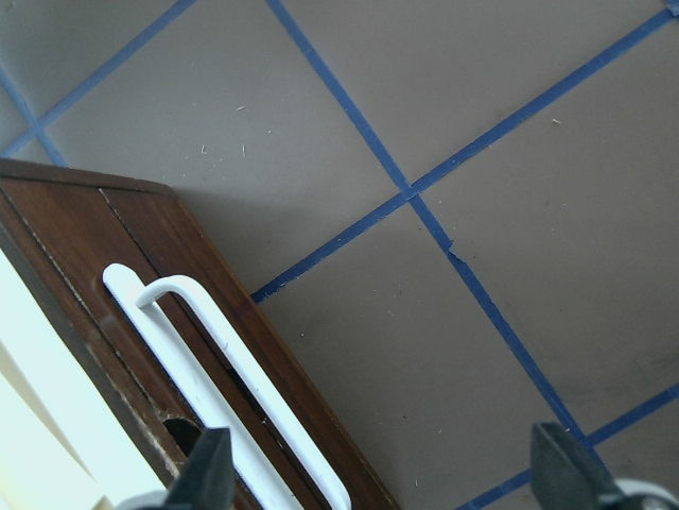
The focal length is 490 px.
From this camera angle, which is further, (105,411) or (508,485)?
(508,485)

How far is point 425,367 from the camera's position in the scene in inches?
15.86

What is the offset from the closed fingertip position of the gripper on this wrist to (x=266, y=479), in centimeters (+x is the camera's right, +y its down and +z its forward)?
(-5.1, 5.9, 9.8)

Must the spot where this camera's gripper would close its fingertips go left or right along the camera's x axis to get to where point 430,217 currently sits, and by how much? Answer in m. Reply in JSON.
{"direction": "right", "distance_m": 0.059}

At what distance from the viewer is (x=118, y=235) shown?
29.4 centimetres

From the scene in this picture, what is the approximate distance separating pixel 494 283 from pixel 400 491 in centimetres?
19.1

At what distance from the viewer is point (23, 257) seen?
218 millimetres

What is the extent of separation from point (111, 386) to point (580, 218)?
33.8 centimetres

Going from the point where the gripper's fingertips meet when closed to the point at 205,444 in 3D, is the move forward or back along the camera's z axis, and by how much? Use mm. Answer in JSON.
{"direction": "back", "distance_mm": 27}

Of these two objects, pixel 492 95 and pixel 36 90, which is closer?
pixel 492 95

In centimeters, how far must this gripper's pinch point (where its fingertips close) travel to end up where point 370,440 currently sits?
27.2

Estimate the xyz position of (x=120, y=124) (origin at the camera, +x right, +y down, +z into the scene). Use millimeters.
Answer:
(-192, -115, 428)

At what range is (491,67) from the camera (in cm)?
37.9

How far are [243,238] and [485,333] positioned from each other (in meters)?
0.214

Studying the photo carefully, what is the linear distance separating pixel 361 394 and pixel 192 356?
0.182 meters

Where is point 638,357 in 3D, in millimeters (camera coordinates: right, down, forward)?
(229, 77, 378)

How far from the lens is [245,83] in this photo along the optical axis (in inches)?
16.10

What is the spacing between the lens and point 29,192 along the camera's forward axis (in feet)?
0.806

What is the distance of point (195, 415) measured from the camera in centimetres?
25.0

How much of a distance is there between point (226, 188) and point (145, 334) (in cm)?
19.3

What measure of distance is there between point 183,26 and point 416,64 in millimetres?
199

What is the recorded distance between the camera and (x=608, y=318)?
14.93 inches

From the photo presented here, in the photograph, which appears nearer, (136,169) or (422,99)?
(422,99)

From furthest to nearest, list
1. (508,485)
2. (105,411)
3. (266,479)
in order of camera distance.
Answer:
(508,485) → (266,479) → (105,411)

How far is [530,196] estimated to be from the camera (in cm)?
38.2

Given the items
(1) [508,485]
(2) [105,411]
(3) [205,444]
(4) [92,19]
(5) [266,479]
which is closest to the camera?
(3) [205,444]

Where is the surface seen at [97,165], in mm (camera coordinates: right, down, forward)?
(-215, -81, 434)
